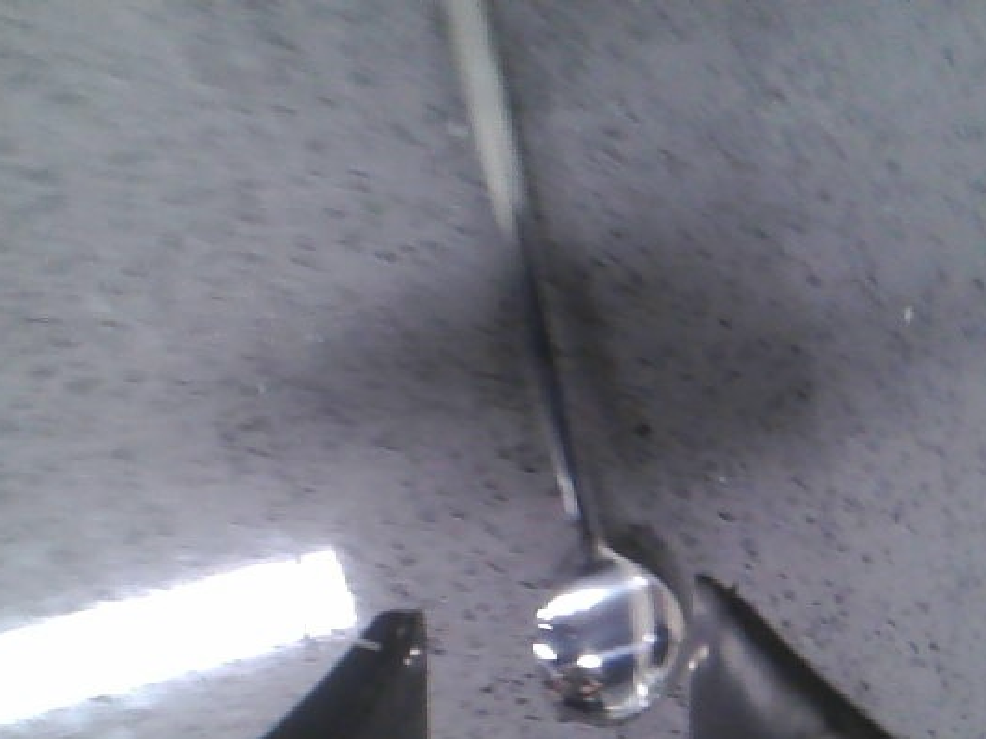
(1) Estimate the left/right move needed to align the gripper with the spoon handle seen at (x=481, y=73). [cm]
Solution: 1.9 cm left
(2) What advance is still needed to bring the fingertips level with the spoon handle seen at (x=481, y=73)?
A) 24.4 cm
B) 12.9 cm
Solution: B
